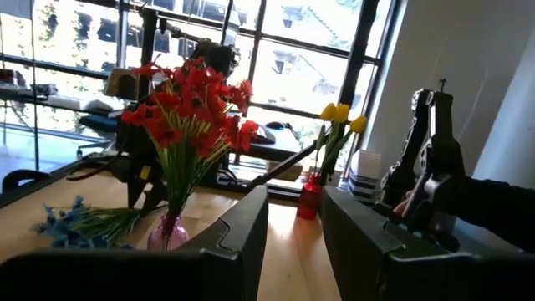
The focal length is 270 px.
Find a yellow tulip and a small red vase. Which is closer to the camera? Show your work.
Yellow tulip: pixel (357, 125), depth ≈ 65.4 cm
Small red vase: pixel (311, 191), depth ≈ 75.5 cm
Compare the depths: 65.4 < 75.5
Answer: yellow tulip
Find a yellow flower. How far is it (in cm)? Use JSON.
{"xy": [329, 111], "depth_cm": 66.0}
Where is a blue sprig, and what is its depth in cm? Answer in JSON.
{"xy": [56, 227], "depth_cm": 51.4}
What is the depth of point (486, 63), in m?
2.689
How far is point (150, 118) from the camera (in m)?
0.318
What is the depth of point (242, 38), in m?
2.936
